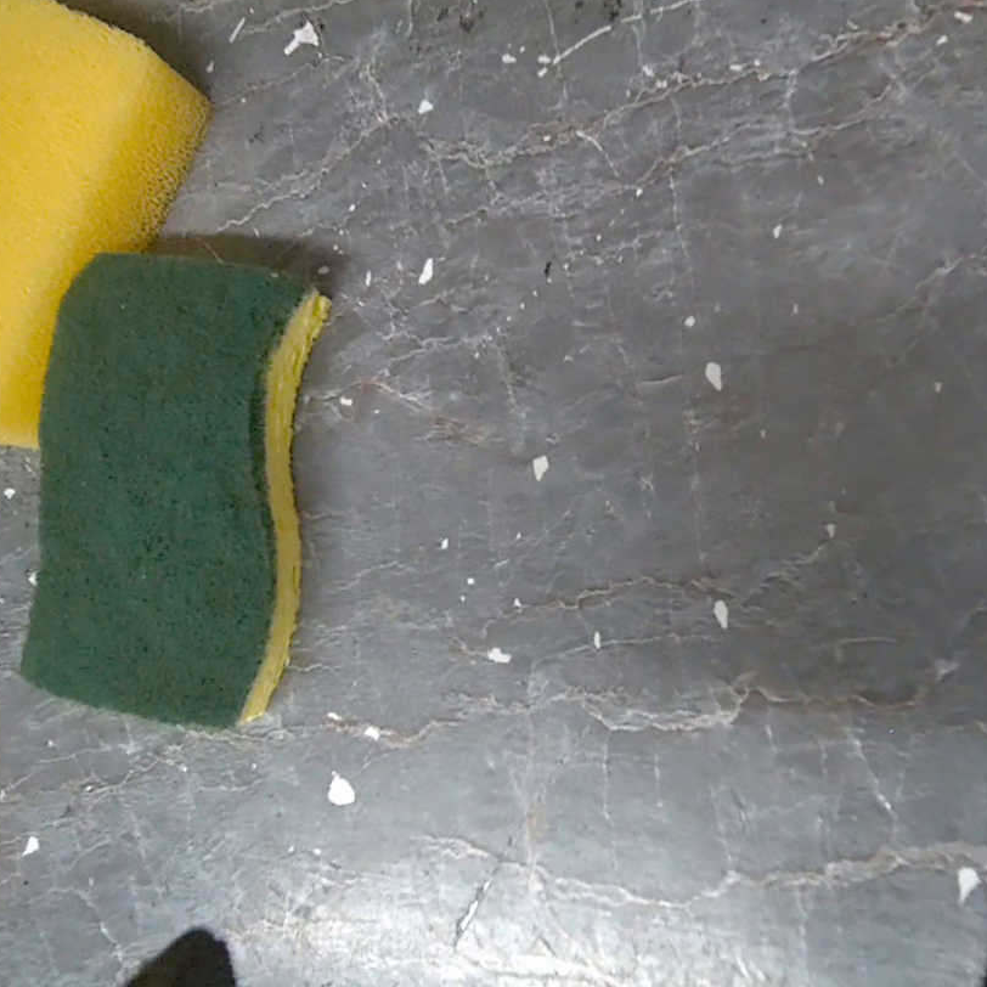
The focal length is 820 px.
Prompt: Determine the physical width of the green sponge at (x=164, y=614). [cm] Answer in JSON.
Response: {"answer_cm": 7}

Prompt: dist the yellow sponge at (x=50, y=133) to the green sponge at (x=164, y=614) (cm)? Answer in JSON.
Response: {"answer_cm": 13}

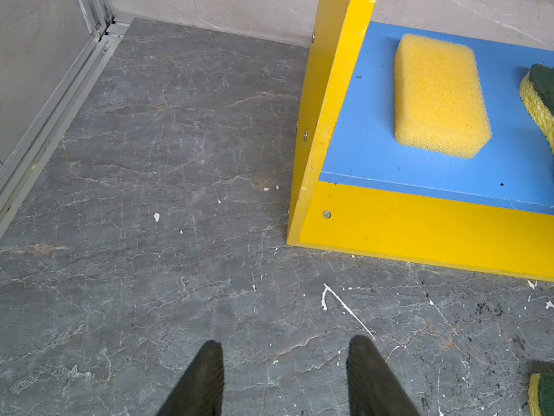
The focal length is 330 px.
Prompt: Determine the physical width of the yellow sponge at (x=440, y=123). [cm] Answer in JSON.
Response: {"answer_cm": 8}

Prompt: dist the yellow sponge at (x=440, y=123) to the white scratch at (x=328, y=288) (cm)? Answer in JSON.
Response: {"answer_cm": 19}

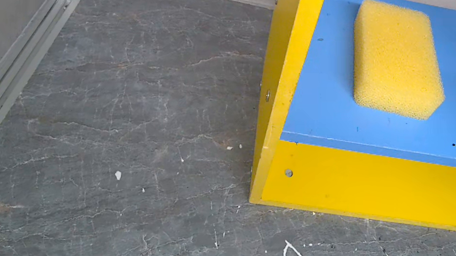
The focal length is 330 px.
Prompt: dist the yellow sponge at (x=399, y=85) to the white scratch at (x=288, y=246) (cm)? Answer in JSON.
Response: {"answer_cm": 20}

